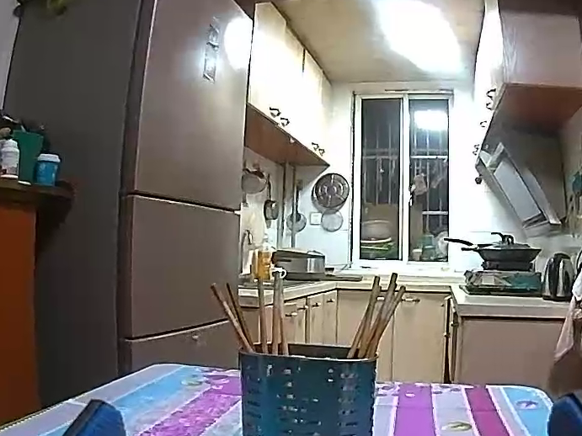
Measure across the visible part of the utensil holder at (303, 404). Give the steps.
Real size ≈ 14.0 cm
Edges: (242, 412), (371, 412)
Size in pixels = 371 - 242 = 129 px
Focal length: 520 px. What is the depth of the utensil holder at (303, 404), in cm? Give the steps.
Depth = focal length · real size / size in pixels = 520 · 14.0 / 129 = 56.4 cm
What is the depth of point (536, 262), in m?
2.63
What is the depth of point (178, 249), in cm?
131.8
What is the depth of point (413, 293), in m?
3.40
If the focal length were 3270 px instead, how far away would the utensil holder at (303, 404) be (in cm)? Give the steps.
Depth = focal length · real size / size in pixels = 3270 · 14.0 / 129 = 354.9 cm
